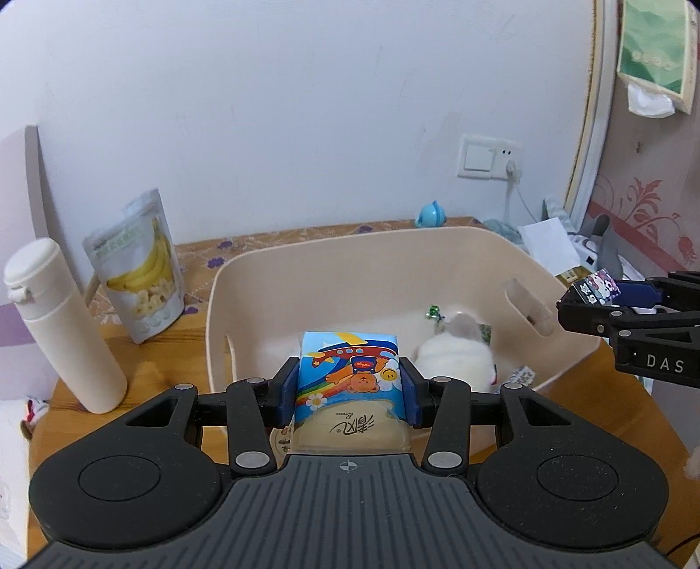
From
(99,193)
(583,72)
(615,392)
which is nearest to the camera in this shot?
(615,392)

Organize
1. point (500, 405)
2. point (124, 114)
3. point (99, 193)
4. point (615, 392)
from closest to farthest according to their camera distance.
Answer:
point (500, 405)
point (615, 392)
point (124, 114)
point (99, 193)

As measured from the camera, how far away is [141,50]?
31.6 cm

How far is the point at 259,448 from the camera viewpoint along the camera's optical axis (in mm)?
65

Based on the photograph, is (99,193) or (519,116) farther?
(519,116)

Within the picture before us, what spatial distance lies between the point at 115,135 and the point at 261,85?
0.25 metres

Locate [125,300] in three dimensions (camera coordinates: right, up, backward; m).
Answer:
(-0.252, -0.016, -0.307)

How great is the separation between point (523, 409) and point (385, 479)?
0.06 metres

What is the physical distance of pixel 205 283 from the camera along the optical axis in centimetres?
43.6

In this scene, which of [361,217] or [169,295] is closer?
[169,295]

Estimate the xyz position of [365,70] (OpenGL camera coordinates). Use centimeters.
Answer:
(2.7, 34.9, -44.3)

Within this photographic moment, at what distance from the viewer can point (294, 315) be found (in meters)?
0.33

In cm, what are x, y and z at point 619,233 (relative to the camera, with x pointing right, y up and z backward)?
(67.5, 13.3, -59.7)

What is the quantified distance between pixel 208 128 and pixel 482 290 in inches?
17.99

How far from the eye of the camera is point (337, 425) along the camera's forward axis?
0.11m

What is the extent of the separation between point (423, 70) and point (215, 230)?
0.46 m

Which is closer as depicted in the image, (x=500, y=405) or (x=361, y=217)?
(x=500, y=405)

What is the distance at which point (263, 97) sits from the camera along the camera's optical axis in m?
0.43

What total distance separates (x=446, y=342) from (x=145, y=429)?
0.887 ft

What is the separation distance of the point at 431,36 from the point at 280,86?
275mm

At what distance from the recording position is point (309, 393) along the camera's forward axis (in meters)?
0.12

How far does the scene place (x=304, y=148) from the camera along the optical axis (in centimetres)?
49.8

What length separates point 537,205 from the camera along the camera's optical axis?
0.71 m
